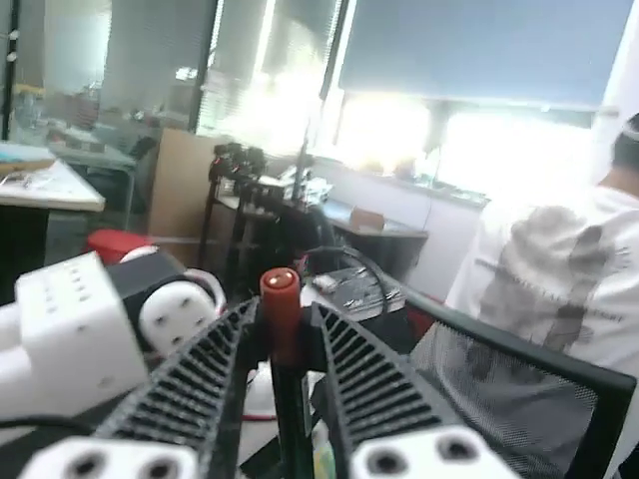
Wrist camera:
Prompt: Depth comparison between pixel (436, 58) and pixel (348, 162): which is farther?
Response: pixel (348, 162)

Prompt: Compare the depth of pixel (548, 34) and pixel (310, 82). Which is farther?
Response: pixel (310, 82)

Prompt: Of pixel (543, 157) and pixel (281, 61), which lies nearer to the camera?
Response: pixel (543, 157)

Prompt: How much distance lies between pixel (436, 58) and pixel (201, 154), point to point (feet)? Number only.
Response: 4.5

